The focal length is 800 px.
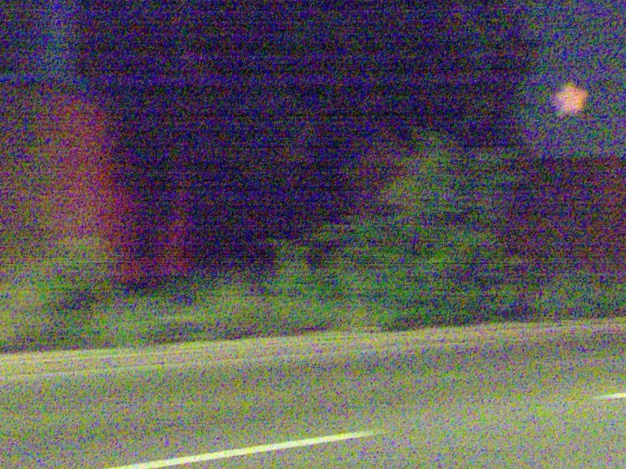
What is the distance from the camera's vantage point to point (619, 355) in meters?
10.0

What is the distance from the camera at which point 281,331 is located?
1028cm

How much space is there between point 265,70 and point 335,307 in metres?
9.44

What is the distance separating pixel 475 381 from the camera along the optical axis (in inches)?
319

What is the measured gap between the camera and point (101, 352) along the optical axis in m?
8.36

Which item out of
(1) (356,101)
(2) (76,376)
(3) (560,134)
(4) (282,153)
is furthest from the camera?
(3) (560,134)

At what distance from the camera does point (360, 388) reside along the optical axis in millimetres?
7556

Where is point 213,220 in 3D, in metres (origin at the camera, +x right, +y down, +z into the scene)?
(-3.73, -0.52, 29.51)

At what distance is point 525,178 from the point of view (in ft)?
96.7

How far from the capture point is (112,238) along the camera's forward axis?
1882 cm

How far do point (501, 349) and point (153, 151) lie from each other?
51.3 ft

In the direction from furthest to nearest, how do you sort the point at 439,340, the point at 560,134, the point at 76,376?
1. the point at 560,134
2. the point at 439,340
3. the point at 76,376

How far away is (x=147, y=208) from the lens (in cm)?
2261

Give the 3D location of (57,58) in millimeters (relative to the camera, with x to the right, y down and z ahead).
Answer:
(-4725, -3115, 14420)

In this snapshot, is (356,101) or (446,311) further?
(356,101)

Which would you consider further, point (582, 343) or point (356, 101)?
point (356, 101)

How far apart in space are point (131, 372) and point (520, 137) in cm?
1833

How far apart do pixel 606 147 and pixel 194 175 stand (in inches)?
581

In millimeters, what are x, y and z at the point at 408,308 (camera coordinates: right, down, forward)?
(1374, 1041, 11837)

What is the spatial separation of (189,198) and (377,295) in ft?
62.4

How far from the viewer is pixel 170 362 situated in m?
8.57

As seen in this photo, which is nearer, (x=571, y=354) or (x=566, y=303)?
(x=571, y=354)

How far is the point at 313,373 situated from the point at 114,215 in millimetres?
12015
